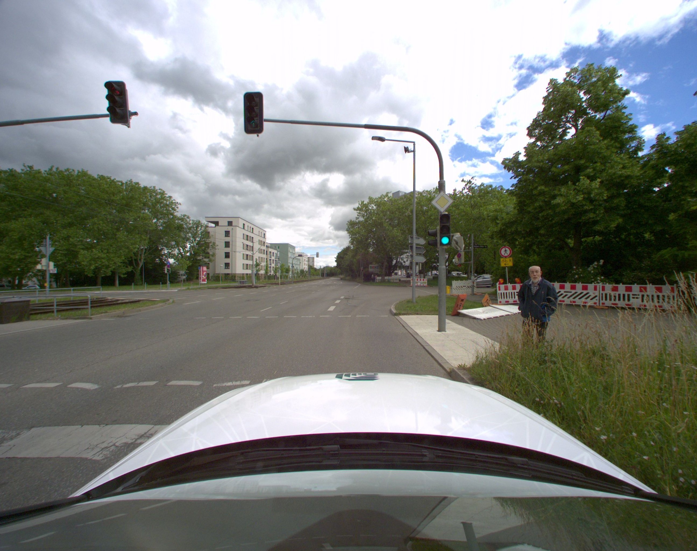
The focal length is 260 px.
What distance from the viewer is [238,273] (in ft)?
237

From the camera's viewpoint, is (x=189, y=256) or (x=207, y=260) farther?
(x=207, y=260)

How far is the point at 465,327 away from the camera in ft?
23.9

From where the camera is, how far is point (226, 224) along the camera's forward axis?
72.1 meters

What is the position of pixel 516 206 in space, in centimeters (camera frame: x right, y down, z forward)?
(936, -384, 1499)

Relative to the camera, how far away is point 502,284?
59.4ft

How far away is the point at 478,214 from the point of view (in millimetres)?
30093

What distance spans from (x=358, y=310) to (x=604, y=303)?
1083cm

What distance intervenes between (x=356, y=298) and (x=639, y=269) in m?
13.8

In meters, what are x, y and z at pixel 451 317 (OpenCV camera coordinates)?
(3.43, 1.52, 9.10)

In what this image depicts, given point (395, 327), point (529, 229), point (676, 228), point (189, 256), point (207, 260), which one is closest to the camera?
point (395, 327)

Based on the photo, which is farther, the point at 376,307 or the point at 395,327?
the point at 376,307

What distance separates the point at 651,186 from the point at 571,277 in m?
4.80

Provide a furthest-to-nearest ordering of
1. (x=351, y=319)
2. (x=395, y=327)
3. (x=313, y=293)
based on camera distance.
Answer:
1. (x=313, y=293)
2. (x=351, y=319)
3. (x=395, y=327)

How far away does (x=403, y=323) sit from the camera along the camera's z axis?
8239 millimetres

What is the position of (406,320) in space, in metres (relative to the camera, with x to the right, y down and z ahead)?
(1.72, 1.51, 8.52)

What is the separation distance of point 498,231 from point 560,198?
3.98 meters

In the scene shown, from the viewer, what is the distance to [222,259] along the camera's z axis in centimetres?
7048

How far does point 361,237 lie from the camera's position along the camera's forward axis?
43.2 metres

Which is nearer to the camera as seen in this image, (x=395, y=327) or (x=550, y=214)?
(x=395, y=327)

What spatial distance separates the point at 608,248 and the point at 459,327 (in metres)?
13.8

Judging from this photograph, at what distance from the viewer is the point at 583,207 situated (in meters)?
11.1

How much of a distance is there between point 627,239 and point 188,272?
234 ft
